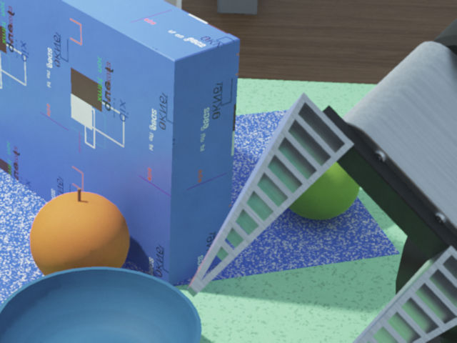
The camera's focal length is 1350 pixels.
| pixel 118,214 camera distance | 96.7 centimeters |
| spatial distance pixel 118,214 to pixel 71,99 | 10.0 centimeters |
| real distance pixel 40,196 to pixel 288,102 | 27.8 centimeters |
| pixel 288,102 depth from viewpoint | 125.3 centimeters |
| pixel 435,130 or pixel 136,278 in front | pixel 435,130 |
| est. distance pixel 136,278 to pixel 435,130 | 43.3 centimeters |
